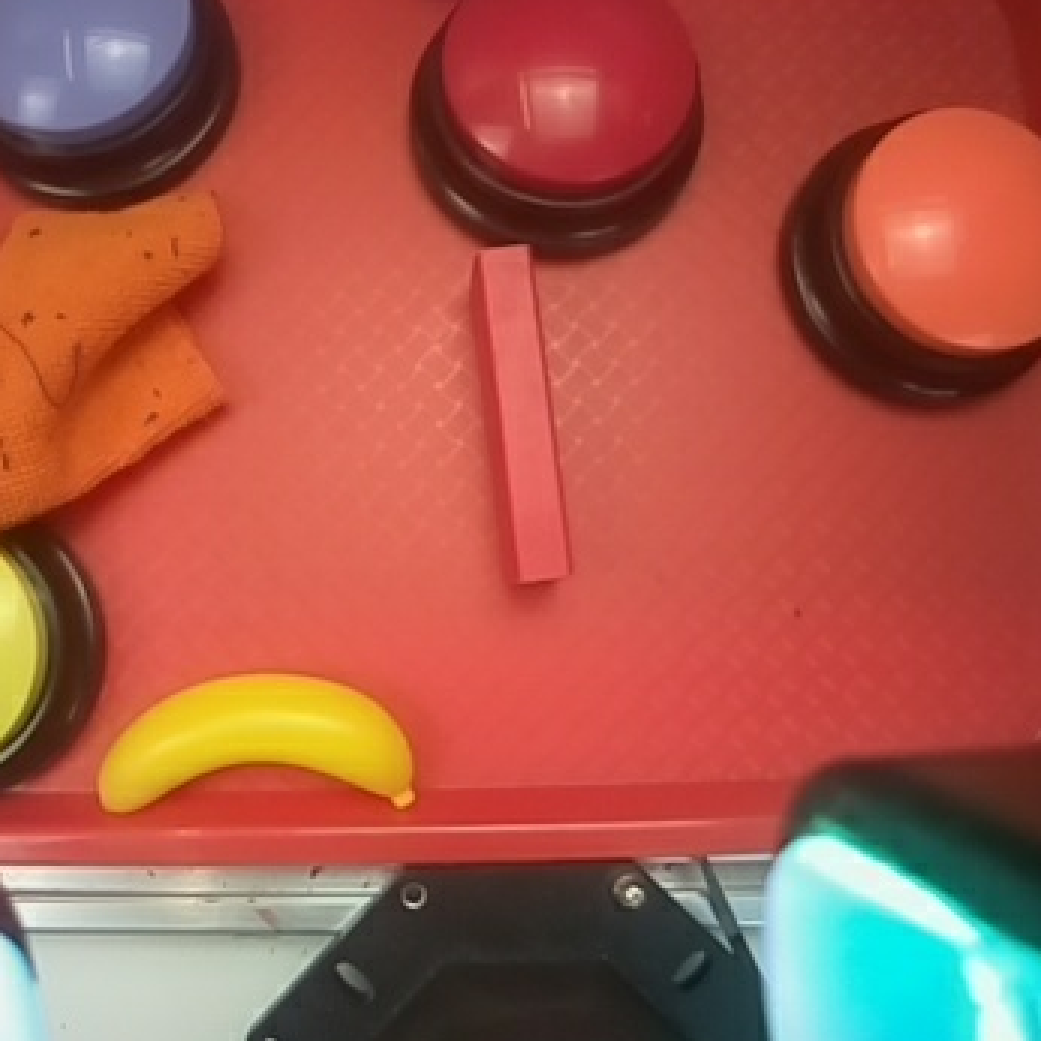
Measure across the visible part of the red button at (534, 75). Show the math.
True size: about 7.6 cm
Edges: (443, 75), (696, 75)
Size in pixels = 696 - 443 = 253 px
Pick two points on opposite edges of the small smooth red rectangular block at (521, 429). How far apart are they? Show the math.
True size: about 10.1 cm
Edges: (496, 247), (542, 578)
Size in pixels = sqrt((542 - 496)^2 + (578 - 247)^2) = 334 px
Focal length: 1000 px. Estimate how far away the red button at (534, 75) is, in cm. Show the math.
Distance = focal length * true size / size in pixels = 1000 * 7.6 / 253 = 30.0 cm
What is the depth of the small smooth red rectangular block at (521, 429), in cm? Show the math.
Distance = focal length * true size / size in pixels = 1000 * 10.1 / 334 = 30.2 cm
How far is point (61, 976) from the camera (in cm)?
31.8
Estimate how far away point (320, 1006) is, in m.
0.300
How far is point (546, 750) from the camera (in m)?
0.309
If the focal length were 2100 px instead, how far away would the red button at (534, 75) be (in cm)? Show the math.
Distance = focal length * true size / size in pixels = 2100 * 7.6 / 253 = 63.1 cm
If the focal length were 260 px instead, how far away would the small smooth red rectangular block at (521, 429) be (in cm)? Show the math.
Distance = focal length * true size / size in pixels = 260 * 10.1 / 334 = 7.9 cm
